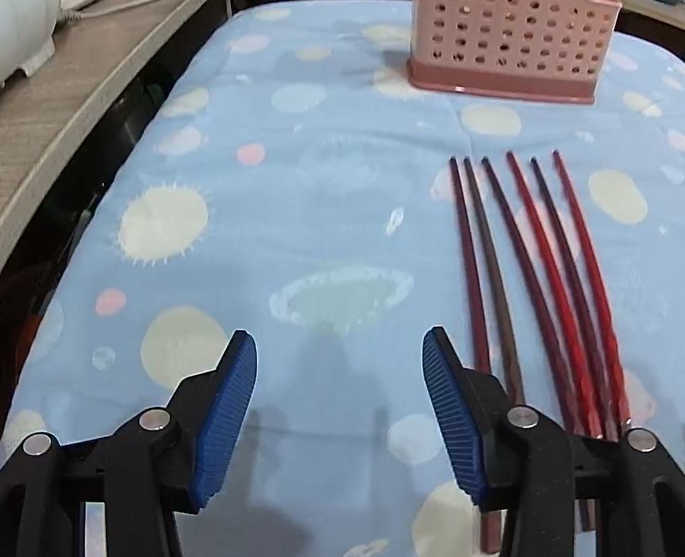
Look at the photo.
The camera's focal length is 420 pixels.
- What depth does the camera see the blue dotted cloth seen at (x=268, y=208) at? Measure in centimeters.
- The blue dotted cloth seen at (x=268, y=208) has a depth from the camera of 25.5 cm.
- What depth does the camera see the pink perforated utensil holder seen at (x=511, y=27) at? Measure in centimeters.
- The pink perforated utensil holder seen at (x=511, y=27) has a depth from the camera of 27.4 cm.
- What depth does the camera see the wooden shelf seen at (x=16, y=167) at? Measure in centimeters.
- The wooden shelf seen at (x=16, y=167) has a depth from the camera of 19.1 cm.
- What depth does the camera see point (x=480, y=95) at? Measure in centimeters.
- Point (x=480, y=95) has a depth from the camera of 32.3 cm.
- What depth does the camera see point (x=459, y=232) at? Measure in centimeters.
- Point (x=459, y=232) has a depth from the camera of 24.1 cm.
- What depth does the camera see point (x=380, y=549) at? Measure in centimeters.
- Point (x=380, y=549) has a depth from the camera of 15.0 cm.
